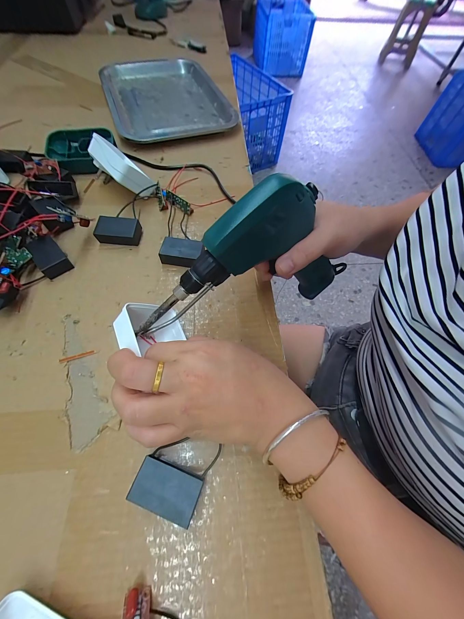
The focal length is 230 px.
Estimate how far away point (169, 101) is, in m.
0.440
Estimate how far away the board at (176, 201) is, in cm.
31.7
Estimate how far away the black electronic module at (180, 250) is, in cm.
27.5
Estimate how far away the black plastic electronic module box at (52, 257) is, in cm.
26.6
